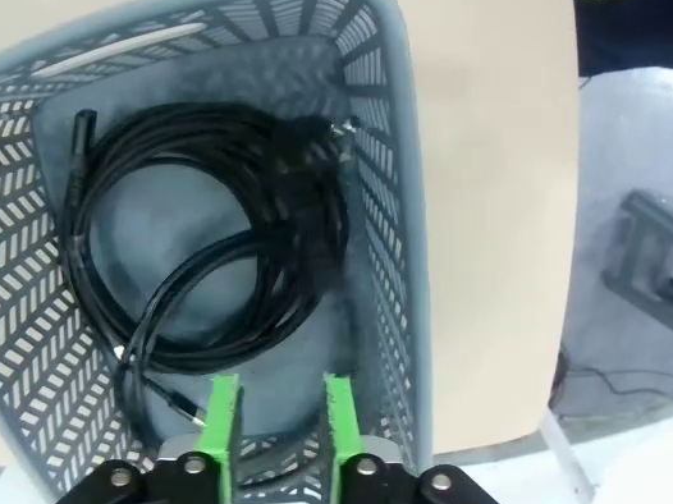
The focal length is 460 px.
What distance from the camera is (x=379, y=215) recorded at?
221mm

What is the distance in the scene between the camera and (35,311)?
9.31 inches

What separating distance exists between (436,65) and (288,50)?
0.087m

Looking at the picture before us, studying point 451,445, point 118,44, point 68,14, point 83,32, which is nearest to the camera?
point 83,32

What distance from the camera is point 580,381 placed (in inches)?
56.61

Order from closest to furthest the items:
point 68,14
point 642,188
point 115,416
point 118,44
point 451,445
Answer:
point 118,44 → point 68,14 → point 115,416 → point 451,445 → point 642,188

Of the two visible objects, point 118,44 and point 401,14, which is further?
point 118,44

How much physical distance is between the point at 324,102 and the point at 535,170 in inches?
5.60

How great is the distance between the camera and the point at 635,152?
1.145 metres

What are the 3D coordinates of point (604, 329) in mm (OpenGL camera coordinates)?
(897, -243, -1360)

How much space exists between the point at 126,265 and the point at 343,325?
153 millimetres

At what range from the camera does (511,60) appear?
0.841 feet

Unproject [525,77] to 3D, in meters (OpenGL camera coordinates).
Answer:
(0.118, 0.110, -0.260)

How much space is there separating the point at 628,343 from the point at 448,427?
1397 millimetres

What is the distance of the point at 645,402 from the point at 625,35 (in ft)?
4.995

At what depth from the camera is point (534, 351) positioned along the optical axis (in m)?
0.336

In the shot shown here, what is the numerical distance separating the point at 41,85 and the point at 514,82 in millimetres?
269

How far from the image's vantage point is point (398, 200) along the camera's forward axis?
168 millimetres

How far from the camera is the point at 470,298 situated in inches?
12.41

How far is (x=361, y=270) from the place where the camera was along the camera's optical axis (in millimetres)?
299

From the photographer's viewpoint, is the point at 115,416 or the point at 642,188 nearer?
the point at 115,416

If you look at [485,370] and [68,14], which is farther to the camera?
[485,370]

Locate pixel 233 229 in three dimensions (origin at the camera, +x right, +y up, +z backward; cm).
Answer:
(-6.4, 1.4, -28.4)
